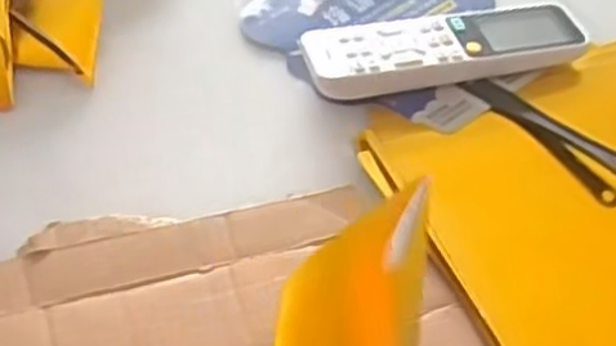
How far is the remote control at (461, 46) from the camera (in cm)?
52.4
